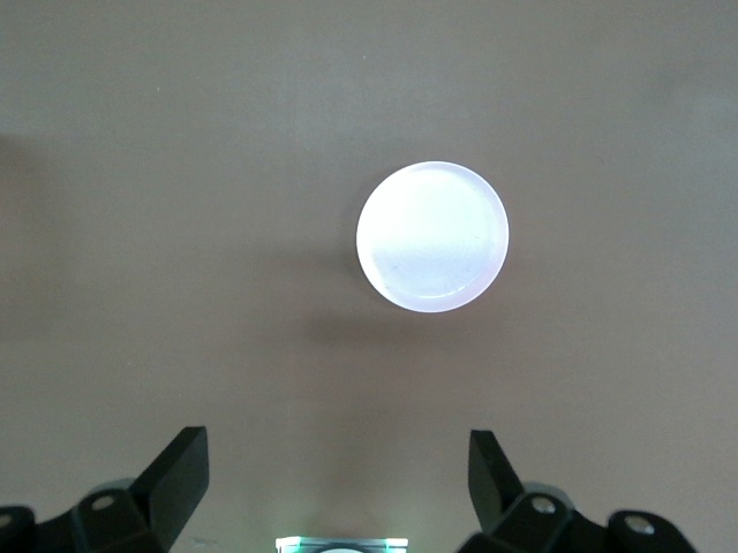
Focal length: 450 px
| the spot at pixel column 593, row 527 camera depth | 10.4 cm. |
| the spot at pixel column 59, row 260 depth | 55.9 cm. |
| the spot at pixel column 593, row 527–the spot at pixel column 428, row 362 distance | 49.8 cm. |
